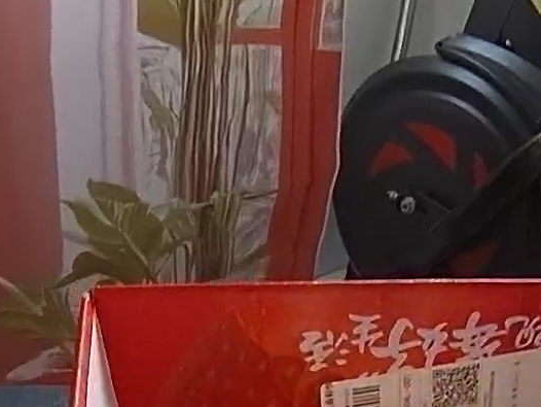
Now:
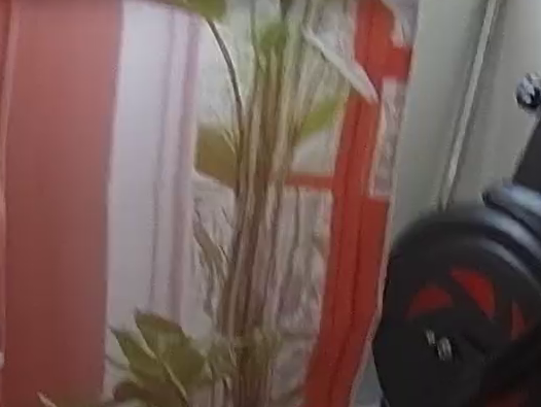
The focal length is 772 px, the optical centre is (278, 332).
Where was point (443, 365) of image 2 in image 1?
[408, 221]
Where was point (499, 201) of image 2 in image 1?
[453, 52]
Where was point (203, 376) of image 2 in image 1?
[163, 242]
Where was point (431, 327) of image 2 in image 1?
[393, 185]
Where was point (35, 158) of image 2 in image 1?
out of view
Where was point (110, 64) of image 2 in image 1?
out of view
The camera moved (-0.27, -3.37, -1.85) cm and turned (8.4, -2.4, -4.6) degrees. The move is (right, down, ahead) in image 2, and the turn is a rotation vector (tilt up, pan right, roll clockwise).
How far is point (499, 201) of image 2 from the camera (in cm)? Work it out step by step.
In image 1: (453, 52)
Lens distortion: too large to triangulate
Estimated depth ≈ 113.8 cm
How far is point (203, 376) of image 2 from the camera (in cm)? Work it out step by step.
In image 1: (163, 242)
Lens distortion: small
Corrected for the turn = (163, 242) rotated by (-8.4, 2.4, 4.6) degrees = (200, 348)
Disparity in y = 348 - 376 = -28 px
Pixels from centre = 348 - 332 = 16 px
Depth = (focal length * move down - pixels from centre * move ahead) / disparity = (772 * (-3.37) - 16 * (-1.85)) / (-28) = (-2601.64 - (-29.6)) / (-28) = -2572.04 / (-28) = 91.9 cm
